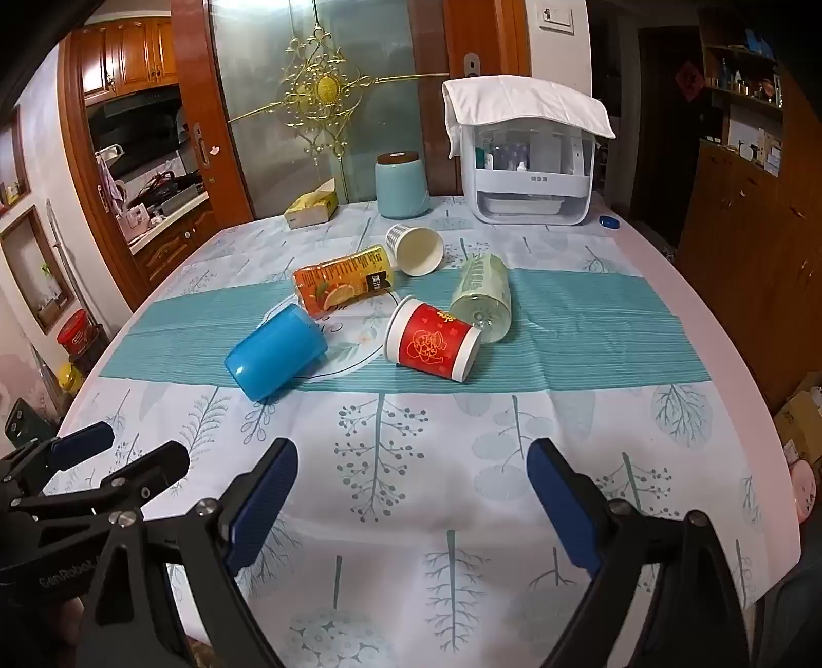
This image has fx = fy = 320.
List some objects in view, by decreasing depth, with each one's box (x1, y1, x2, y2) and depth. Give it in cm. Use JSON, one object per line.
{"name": "cardboard box", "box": [285, 178, 339, 229], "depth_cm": 62.3}
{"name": "teal canister", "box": [375, 152, 430, 219], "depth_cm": 56.2}
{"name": "white storage box", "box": [443, 76, 614, 225], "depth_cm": 45.4}
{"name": "white paper cup", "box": [386, 224, 444, 276], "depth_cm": 43.1}
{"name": "white towel", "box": [442, 75, 615, 158], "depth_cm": 38.0}
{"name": "orange beverage can", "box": [293, 245, 394, 317], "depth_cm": 36.7}
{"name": "blue plastic cup", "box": [225, 304, 328, 401], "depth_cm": 28.7}
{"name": "red paper cup", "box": [384, 296, 481, 382], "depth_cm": 27.5}

